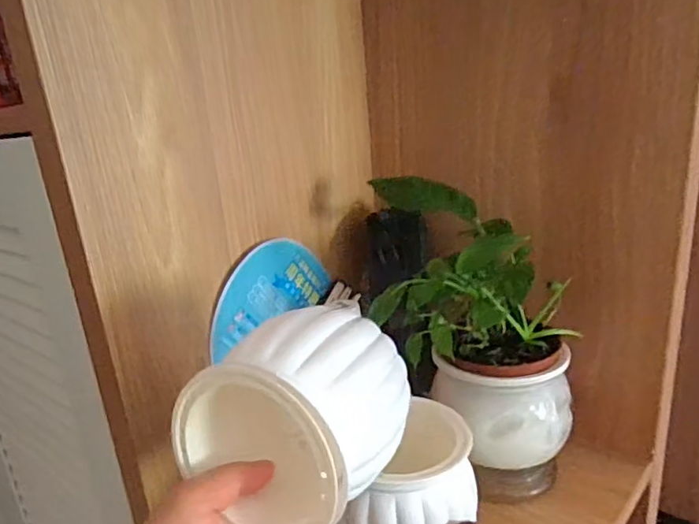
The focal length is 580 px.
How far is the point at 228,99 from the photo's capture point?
47.5cm

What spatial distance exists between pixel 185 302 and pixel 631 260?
0.363 metres

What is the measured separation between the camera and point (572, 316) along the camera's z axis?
539mm

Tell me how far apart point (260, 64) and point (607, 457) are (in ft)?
1.489

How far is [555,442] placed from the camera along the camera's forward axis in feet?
1.569

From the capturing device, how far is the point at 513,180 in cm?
55.0

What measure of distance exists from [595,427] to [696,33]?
12.43 inches

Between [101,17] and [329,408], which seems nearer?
[329,408]

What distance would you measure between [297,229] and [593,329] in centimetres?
27.5

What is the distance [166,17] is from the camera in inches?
16.62

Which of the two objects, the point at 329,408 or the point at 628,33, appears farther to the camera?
the point at 628,33

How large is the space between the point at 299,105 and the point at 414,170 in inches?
5.46

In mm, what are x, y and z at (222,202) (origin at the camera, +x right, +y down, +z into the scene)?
(-107, -48, 479)

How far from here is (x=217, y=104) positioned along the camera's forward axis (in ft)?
1.530

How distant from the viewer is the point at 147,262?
426mm

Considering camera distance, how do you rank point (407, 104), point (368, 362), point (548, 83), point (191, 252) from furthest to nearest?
point (407, 104) → point (548, 83) → point (191, 252) → point (368, 362)

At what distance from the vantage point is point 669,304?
0.499 meters

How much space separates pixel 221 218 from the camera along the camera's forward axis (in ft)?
1.571

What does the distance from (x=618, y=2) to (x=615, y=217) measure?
0.158m

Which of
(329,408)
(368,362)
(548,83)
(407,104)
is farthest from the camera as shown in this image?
(407,104)

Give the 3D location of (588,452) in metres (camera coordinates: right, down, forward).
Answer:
(0.209, 0.170, 0.534)

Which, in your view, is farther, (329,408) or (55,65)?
(55,65)

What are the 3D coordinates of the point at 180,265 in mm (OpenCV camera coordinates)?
(-135, 3, 449)
